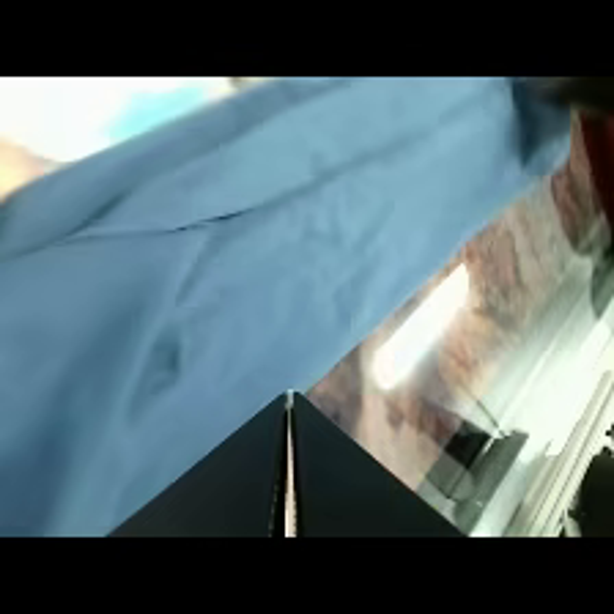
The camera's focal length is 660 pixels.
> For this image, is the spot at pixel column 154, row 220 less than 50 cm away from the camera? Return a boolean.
true
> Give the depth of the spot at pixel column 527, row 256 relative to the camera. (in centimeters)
57.7 cm
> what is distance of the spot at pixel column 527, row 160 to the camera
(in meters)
0.551 m
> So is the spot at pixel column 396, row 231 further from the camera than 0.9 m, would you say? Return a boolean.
false
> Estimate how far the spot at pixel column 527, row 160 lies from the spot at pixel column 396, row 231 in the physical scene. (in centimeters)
19.4 cm
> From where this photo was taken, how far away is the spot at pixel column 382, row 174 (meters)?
0.414 m
